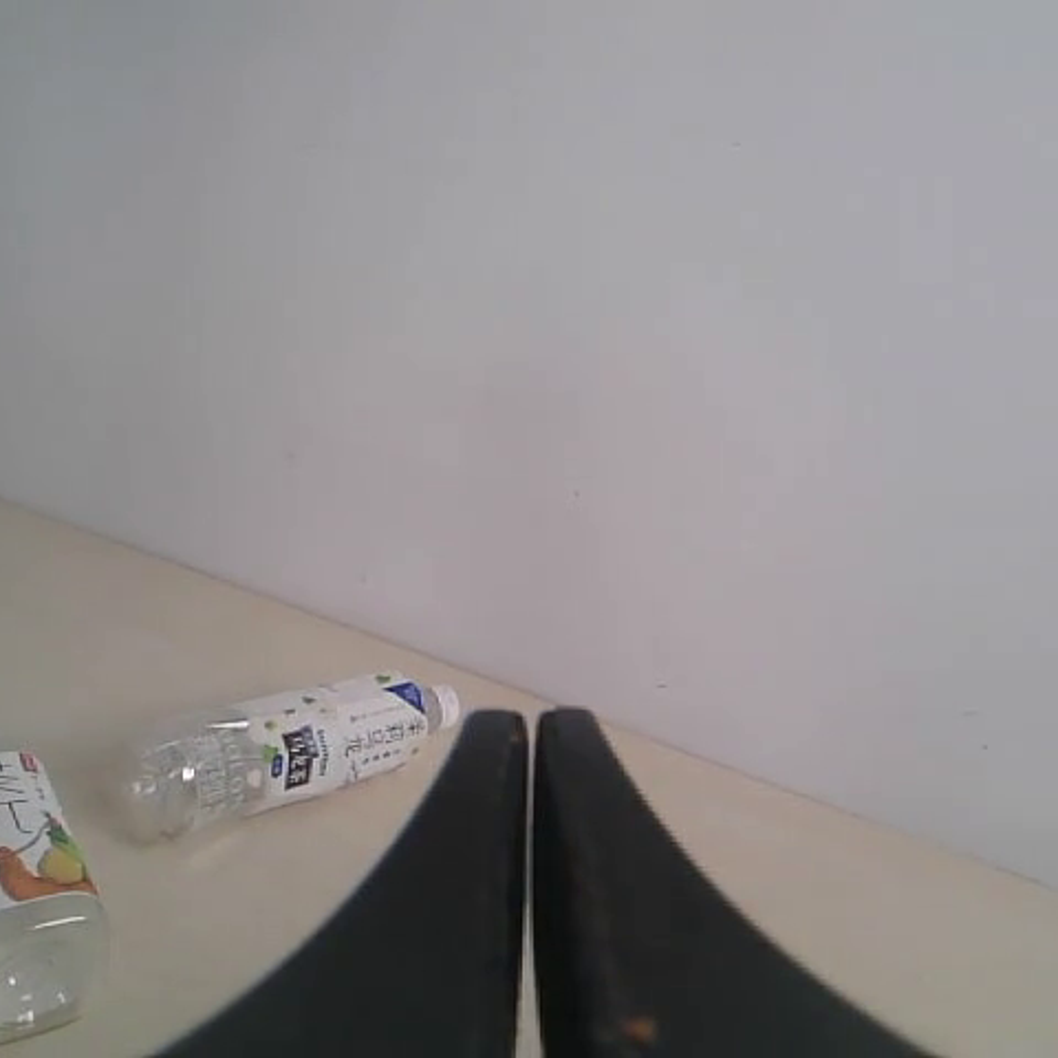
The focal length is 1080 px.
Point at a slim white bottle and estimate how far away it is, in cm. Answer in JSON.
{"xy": [256, 754], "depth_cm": 59.7}
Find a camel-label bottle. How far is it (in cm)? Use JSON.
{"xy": [7, 891], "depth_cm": 45.8}
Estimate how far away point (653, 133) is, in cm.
68.2
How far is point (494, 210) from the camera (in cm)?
73.5
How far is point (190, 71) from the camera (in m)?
0.793
